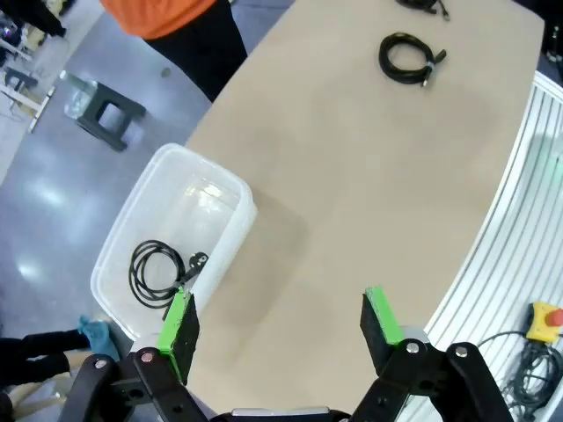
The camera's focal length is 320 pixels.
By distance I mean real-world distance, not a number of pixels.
How far do you reckon the spot at (416, 316) is from the spot at (344, 388)? Answer in a sentence.
Answer: The straight-line distance between the spot at (416, 316) and the spot at (344, 388) is 0.174 m.
Quick one: the spot at (123, 44) or the spot at (289, 128), which is farther out from the camera? Answer in a sentence.
Answer: Checking the spot at (289, 128) against the spot at (123, 44), the farther from the camera turns out to be the spot at (123, 44).
which one is more distant the spot at (34, 149) or the spot at (298, 61)
Answer in a sentence.
Answer: Between the spot at (34, 149) and the spot at (298, 61), the one lying at greater depth is the spot at (34, 149).
